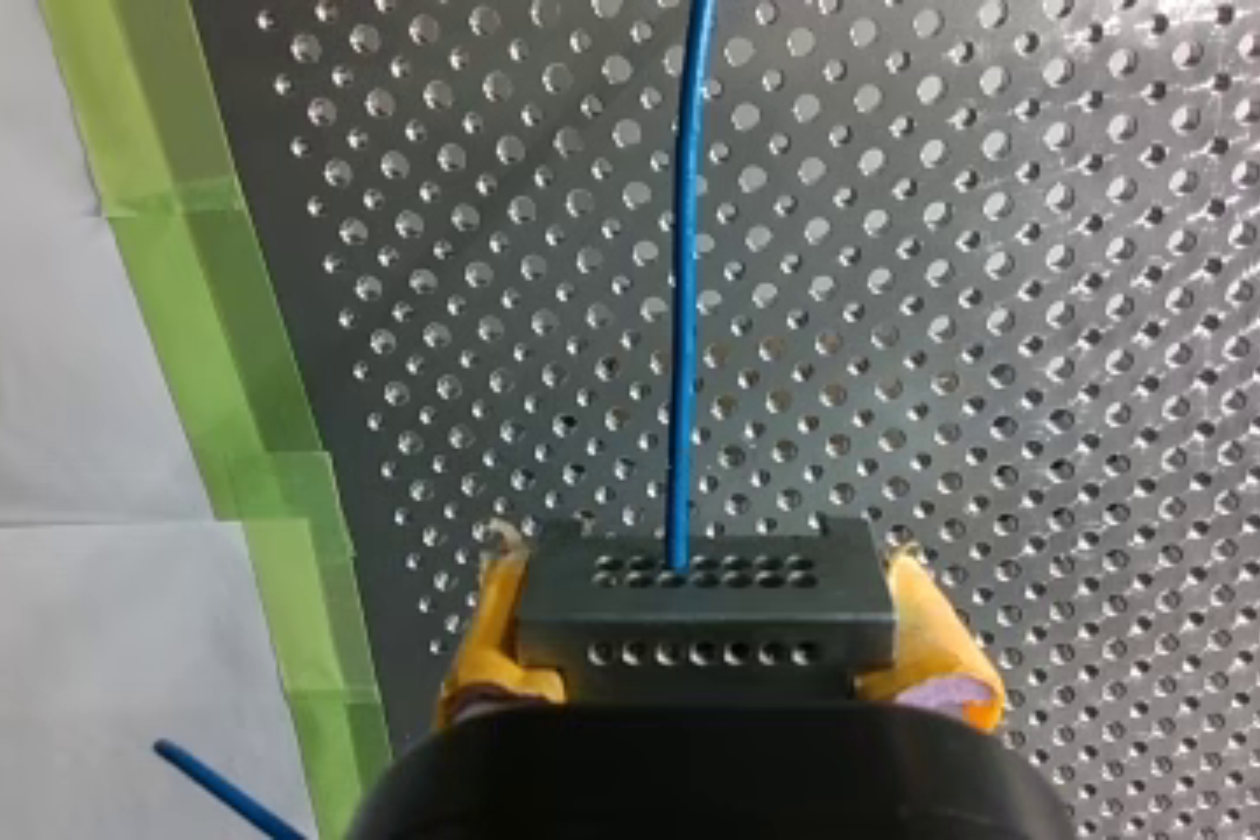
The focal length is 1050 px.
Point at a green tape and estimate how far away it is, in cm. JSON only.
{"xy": [127, 50], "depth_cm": 34.9}
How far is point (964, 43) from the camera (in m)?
0.336
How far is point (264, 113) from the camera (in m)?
0.355
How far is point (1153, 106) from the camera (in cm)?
34.1
